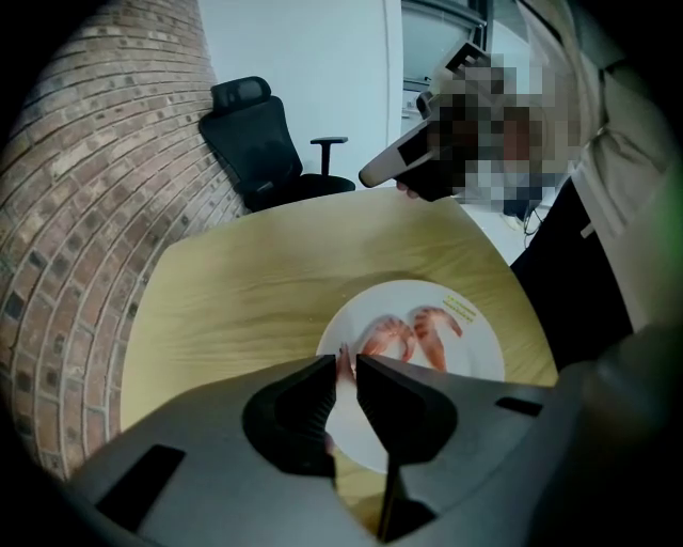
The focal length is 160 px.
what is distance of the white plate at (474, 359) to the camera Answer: 10.6 cm
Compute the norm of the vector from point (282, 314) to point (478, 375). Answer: 19.1 cm
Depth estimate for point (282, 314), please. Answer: 15.5 cm
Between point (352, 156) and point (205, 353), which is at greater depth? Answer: point (352, 156)
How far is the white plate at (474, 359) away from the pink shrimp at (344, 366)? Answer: 11.4 cm
